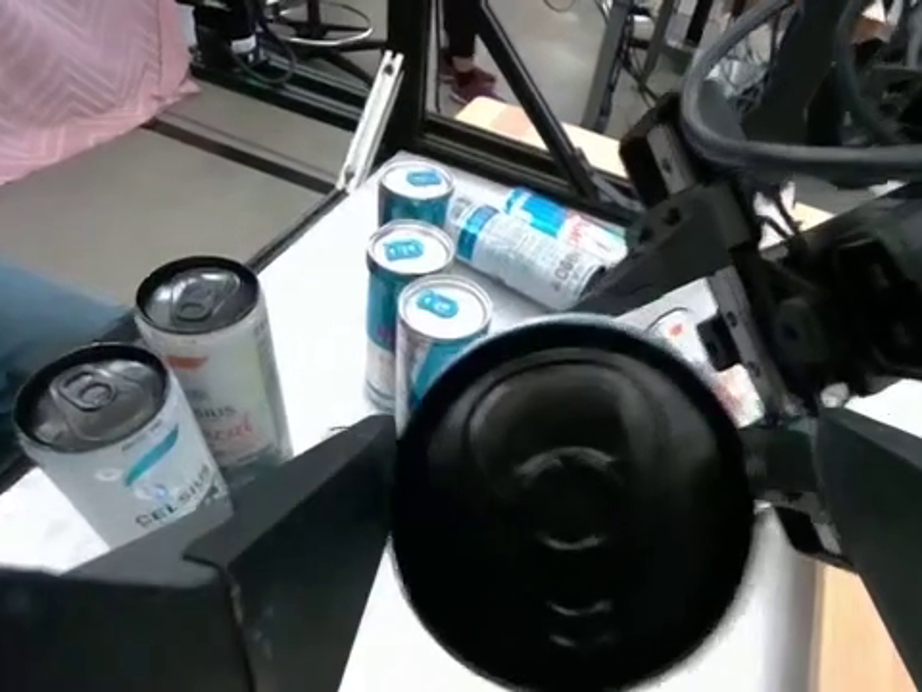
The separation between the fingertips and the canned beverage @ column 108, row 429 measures 0.224 m.
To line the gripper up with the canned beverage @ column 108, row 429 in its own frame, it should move 0.181 m left and 0.060 m down.
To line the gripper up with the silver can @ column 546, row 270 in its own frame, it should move 0.013 m left and 0.073 m down.
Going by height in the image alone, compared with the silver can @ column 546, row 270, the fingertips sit lower.
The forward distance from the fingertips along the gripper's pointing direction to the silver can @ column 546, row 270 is 0.428 m.
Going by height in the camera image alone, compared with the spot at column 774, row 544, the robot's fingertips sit higher.
